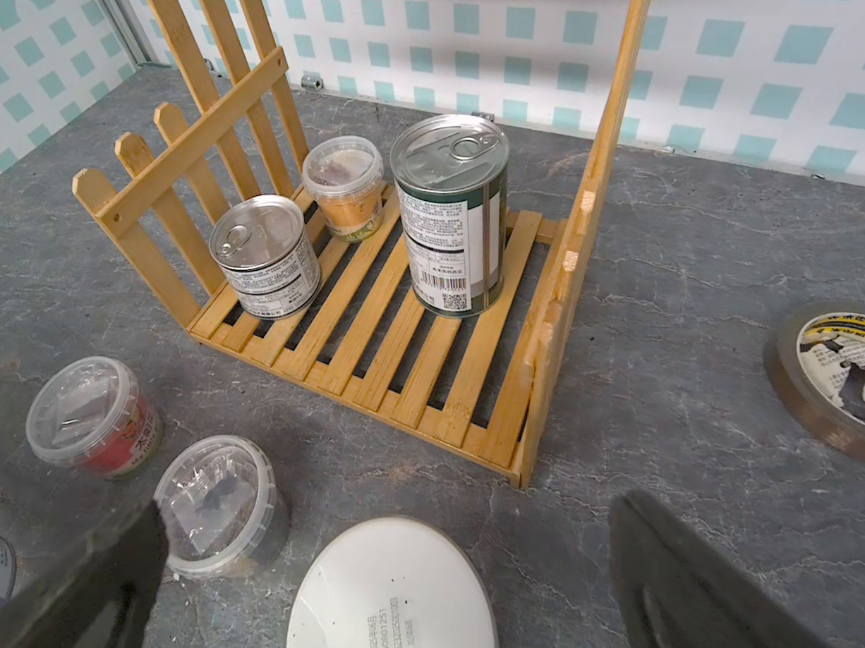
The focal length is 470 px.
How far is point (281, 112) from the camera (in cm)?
45.4
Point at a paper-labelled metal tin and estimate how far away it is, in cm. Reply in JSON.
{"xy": [260, 242], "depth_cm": 37.5}
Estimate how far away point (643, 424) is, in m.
0.322
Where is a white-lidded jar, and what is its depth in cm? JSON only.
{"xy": [95, 428], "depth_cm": 31.7}
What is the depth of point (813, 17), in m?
0.394
